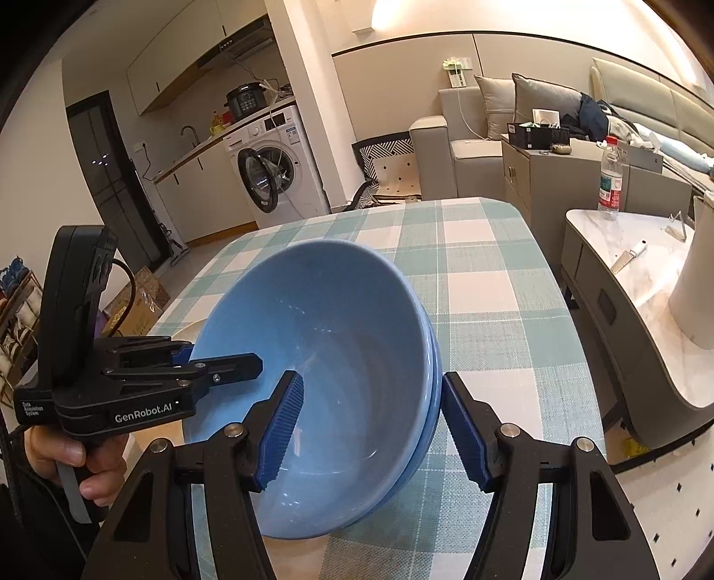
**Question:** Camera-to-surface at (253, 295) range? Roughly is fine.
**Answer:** 7 in

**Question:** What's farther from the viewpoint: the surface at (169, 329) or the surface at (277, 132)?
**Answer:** The surface at (277, 132)

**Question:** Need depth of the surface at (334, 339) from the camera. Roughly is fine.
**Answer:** 8 in

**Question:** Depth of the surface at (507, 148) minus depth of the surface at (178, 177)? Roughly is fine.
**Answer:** -40 in

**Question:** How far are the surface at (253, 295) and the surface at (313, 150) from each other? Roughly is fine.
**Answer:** 65 in

